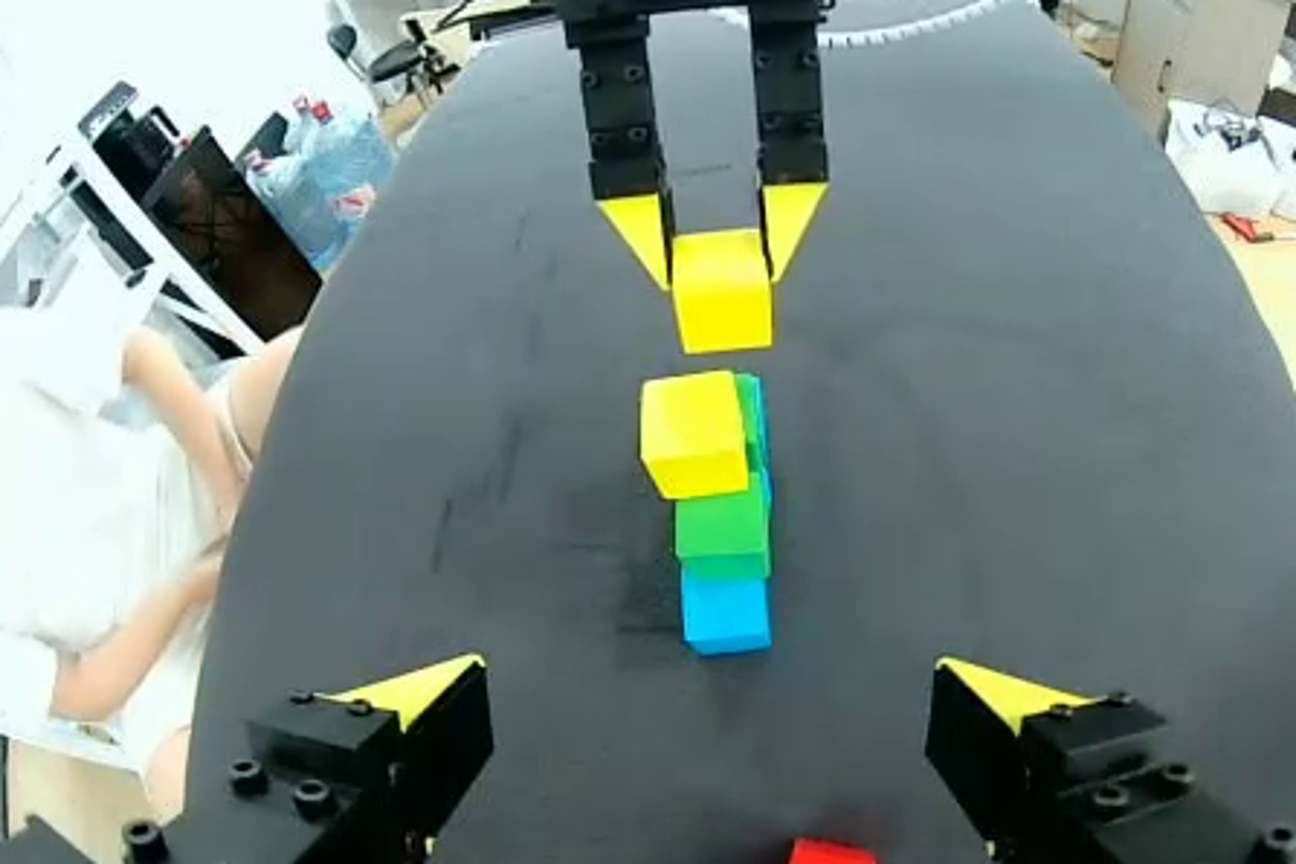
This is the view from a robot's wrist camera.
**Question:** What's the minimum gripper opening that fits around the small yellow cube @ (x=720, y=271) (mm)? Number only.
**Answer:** 31

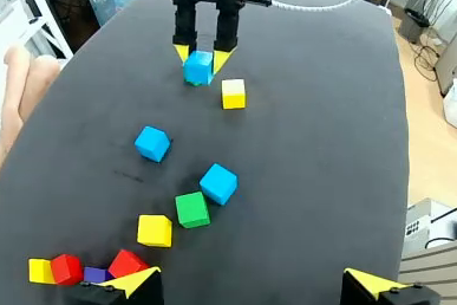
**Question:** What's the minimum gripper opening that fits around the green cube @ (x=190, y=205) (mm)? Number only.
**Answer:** 33

